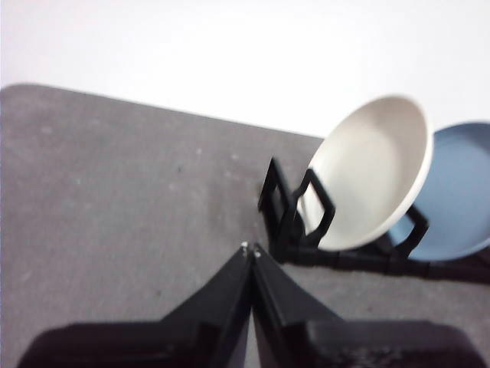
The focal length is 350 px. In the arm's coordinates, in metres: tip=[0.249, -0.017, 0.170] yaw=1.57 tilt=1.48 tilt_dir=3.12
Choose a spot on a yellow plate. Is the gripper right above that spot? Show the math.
Yellow plate: at (371, 173)
Where the gripper would land: below the image
Gap right in the image ≈ 0.166 m
Gap up in the image ≈ 0.281 m
Image right, in the arm's axes = (cos(yaw), sin(yaw)) = (cos(1.57), sin(1.57)) = (0.001, 1.000)
Image up, in the arm's axes = (-sin(yaw), cos(yaw)) = (-1.000, 0.001)
Move = gap right * image right + gap up * image up = 0.166 * (0.001, 1.000) + 0.281 * (-1.000, 0.001) = (-0.281, 0.166) m
Target = tip + move = (0.249, -0.017) + (-0.281, 0.166) = (-0.032, 0.149) m
Length of the move = sqrt((-0.281)^2 + 0.166^2) = 0.326 m
Lined up (within 0.02 m)? 0.326 >= 0.02, so no
